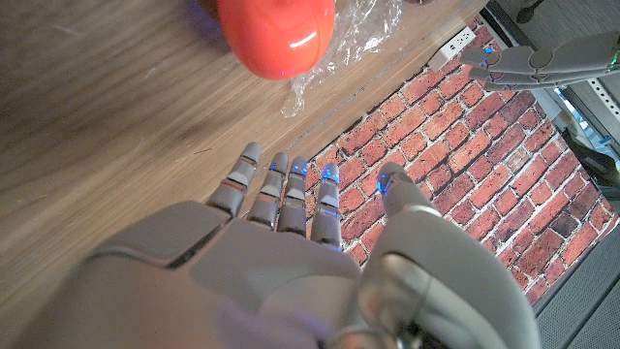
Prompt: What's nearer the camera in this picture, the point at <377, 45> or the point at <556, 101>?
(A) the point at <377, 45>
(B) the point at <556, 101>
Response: (A)

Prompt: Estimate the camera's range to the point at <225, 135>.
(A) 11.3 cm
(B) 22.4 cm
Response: (B)

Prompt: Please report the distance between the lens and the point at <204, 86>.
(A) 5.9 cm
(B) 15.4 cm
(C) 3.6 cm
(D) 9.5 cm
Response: (B)

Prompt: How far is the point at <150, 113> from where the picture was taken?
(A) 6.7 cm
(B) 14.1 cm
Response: (B)

